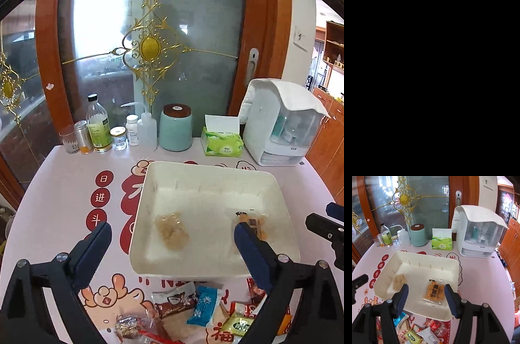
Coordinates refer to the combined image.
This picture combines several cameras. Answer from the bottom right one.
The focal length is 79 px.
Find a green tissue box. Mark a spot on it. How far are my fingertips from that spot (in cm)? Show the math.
Where the fingertips would meet: at (427, 286), depth ≈ 12.9 cm
Green tissue box: at (442, 243), depth ≈ 45.2 cm
Ahead = object depth - fingertip depth = 45.2 - 12.9 = 32.3 cm
Right of the fingertips ≈ 9.3 cm
Down from the fingertips ≈ -16.7 cm
Straight-line distance = √(ahead² + right² + down²) = √(32.3² + 9.3² + (-16.7)²) = 37.5 cm
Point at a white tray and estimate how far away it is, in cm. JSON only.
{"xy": [413, 254], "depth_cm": 36.5}
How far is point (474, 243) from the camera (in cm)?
34.3
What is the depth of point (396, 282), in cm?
34.5
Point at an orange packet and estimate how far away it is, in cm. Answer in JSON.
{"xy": [434, 293], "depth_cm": 27.8}
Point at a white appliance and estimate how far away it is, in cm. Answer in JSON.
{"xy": [477, 233], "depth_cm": 32.1}
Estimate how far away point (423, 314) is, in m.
0.259
